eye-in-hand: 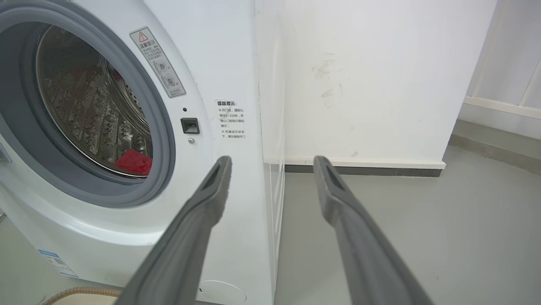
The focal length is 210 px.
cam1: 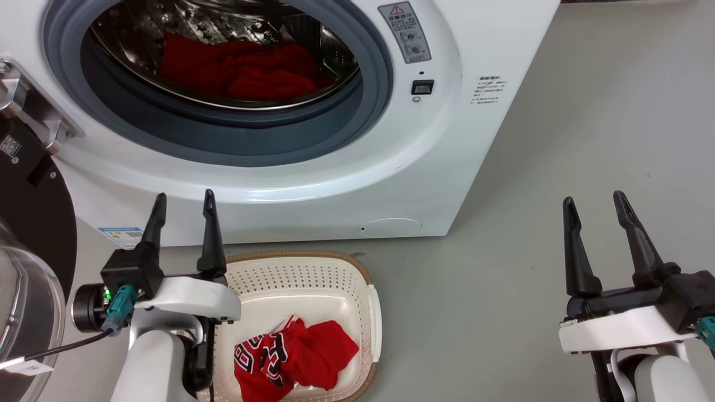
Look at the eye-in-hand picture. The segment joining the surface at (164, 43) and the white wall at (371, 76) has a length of 0.729 m.
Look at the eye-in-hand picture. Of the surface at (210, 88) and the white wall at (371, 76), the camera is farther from the white wall at (371, 76).
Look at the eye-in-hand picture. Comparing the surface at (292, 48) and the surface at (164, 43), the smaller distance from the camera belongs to the surface at (164, 43).
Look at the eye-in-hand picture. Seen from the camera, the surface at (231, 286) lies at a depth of 0.442 m.
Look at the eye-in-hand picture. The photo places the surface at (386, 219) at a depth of 0.724 m.
